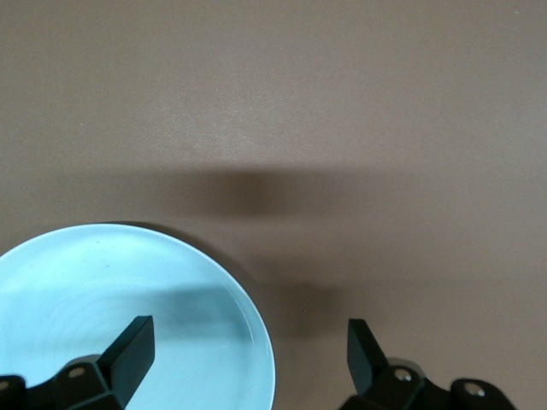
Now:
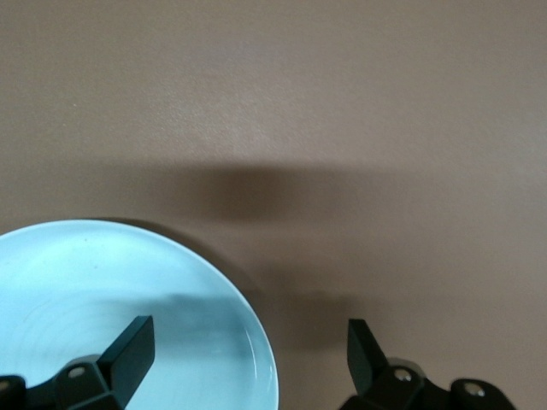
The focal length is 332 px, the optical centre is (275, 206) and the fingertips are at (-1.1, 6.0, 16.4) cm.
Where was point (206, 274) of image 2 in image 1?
[206, 267]
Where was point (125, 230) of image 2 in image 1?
[131, 231]
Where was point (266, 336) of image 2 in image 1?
[263, 321]
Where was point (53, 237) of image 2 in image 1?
[69, 240]
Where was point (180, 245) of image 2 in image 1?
[182, 242]
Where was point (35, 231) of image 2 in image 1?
[53, 236]
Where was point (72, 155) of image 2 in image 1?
[81, 168]
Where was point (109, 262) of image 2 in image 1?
[119, 261]
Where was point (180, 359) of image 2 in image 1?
[187, 342]
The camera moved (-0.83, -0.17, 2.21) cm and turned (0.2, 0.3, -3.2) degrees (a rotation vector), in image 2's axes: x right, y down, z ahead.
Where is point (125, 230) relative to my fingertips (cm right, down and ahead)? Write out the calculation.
In image 1: (131, 231)
Lens distortion: small
Without the rotation = (131, 231) rotated by (-0.2, -0.3, 3.2) degrees = (128, 224)
Shift in y = 224 - 230 = -6 px, too small to triangulate
Estimated depth: about 16.2 cm
Right of the camera = (x - centre x) * depth / focal length = (125 - 275) * 16.2 / 332 = -7.3 cm
Down from the camera = (y - centre y) * depth / focal length = (230 - 206) * 16.2 / 332 = 1.2 cm
From the fingertips = (right, down, depth) - fingertips = (-7.3, 1.2, 16.2) - (-1.1, 6.0, 16.4) = (-6.2, -4.8, -0.2) cm
Between the fingers? no
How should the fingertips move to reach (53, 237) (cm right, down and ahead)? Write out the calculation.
In image 1: (69, 240)
Lens distortion: small
Without the rotation = (69, 240) rotated by (-0.2, -0.3, 3.2) degrees = (65, 230)
Shift in x = 65 - 53 = 12 px
Pixels from centre = 65 - 275 = -210 px
Depth = (focal length * move right - pixels from centre * move ahead) / shift = (332 * (-0.83) - (-210) * 2.21) / 12 = (-275.56 - (-464.1)) / 12 = 188.54 / 12 = 15.7 cm
Right of the camera = (x - centre x) * depth / focal length = (53 - 275) * 15.7 / 332 = -10.5 cm
Down from the camera = (y - centre y) * depth / focal length = (237 - 206) * 15.7 / 332 = 1.5 cm
From the fingertips = (right, down, depth) - fingertips = (-10.5, 1.5, 15.7) - (-1.1, 6.0, 16.4) = (-9.4, -4.5, -0.7) cm
Between the fingers? no
